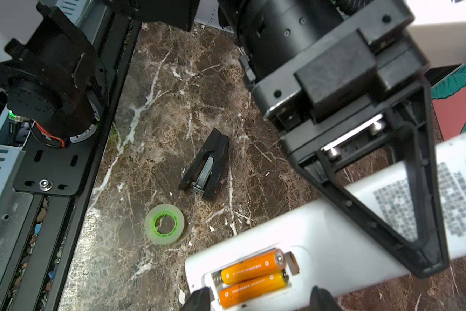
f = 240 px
If something were placed exactly halfway between the orange battery @ (250, 289) and the tape roll, would it appear to the right of the orange battery @ (250, 289)?
No
Suppose the camera faces due south. Is the tape roll on the east or west side of the orange battery @ (250, 289)?
East
Sorting items by how far they are from the camera, farthest first, does the orange battery @ (250, 289) come after the tape roll?
Yes
Starting at the camera, which would the arm touch after the longer straight move, the orange battery @ (250, 289) or the tape roll?
The tape roll
